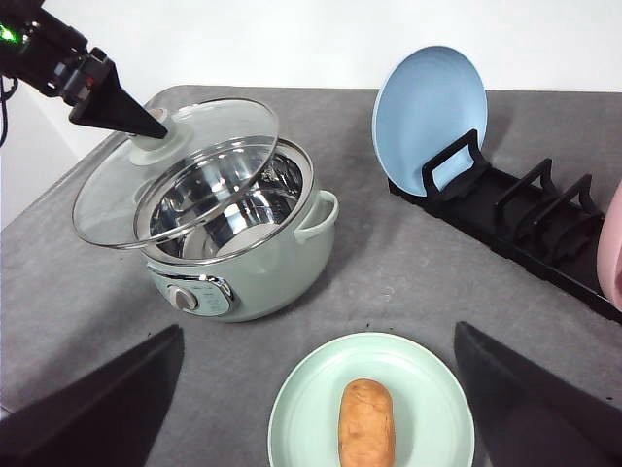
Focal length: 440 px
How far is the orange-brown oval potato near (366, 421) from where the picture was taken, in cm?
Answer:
40.4
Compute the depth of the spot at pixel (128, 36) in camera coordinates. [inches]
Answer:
43.1
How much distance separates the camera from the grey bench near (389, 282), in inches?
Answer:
22.5
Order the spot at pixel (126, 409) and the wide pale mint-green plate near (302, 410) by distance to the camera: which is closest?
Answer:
spot at pixel (126, 409)
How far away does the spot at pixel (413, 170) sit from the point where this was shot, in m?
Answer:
0.628
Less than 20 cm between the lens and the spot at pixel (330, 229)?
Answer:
no
